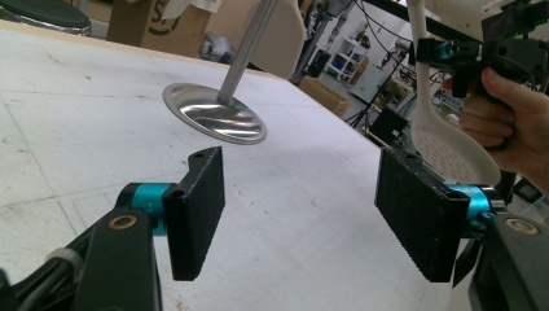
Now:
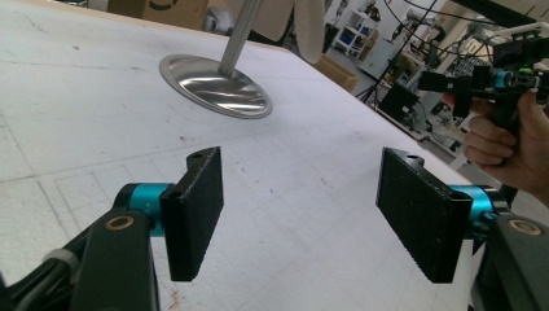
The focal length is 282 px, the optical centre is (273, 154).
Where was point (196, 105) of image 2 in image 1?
[196, 131]
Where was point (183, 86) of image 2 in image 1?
[184, 113]
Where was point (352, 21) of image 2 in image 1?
[344, 48]
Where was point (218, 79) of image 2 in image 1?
[216, 106]
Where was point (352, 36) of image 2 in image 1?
[344, 62]
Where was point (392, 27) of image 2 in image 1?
[382, 55]
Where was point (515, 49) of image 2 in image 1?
moved
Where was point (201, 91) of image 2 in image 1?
[200, 117]
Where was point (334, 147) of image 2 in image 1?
[325, 170]
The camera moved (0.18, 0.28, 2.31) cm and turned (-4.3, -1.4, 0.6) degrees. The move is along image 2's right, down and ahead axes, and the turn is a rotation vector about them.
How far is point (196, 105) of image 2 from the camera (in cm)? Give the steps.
In image 1: (196, 131)
Lens distortion: small
Corrected for the turn = (196, 131) rotated by (4.3, 1.4, -0.6) degrees = (202, 111)
Parallax in x = 202 - 196 = 6 px, too small to triangulate
Depth by eye ~ 29.6 cm
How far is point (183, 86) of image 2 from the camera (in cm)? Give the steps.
In image 1: (184, 113)
Lens distortion: small
Corrected for the turn = (184, 113) rotated by (4.3, 1.4, -0.6) degrees = (190, 92)
Parallax in x = 190 - 183 = 7 px, too small to triangulate
Depth by eye ~ 30.6 cm
